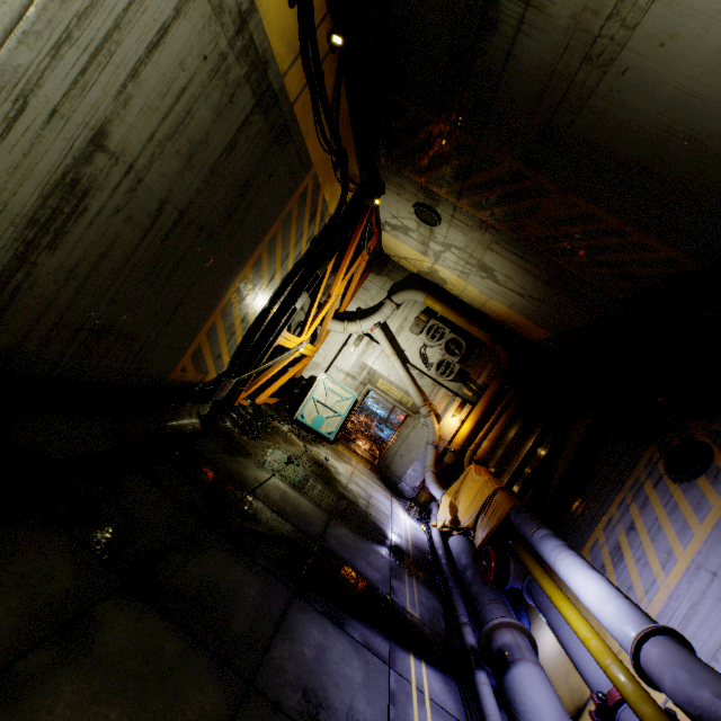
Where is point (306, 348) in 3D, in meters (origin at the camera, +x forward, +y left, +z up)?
(13.05, 1.94, 0.43)

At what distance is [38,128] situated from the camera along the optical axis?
268cm

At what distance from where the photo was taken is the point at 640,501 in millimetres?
6641

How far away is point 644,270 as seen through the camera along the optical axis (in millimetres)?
6348

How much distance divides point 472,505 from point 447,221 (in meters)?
7.60

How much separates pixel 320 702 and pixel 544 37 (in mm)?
7407

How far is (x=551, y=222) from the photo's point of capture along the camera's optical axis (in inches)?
263

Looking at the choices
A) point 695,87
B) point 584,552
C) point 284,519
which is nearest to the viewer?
point 695,87

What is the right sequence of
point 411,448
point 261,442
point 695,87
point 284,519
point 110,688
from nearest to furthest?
point 110,688, point 695,87, point 284,519, point 261,442, point 411,448

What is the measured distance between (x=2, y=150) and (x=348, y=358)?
1132 cm

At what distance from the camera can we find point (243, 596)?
418 centimetres

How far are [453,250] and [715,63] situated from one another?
687 centimetres

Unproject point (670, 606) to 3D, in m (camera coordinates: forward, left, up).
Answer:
(5.06, -4.36, -3.46)

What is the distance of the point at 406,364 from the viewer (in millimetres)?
13523

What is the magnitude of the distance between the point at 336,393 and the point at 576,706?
9.72 m

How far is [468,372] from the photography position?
44.6 feet

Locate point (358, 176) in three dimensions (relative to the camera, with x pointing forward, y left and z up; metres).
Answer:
(8.01, 0.04, 4.09)

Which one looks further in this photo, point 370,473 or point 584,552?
point 370,473

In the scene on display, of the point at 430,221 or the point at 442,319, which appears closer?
the point at 430,221

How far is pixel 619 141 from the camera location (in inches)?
180

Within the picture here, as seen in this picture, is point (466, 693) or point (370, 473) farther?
point (370, 473)

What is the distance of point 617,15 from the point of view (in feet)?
11.4

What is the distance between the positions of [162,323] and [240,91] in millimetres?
3114
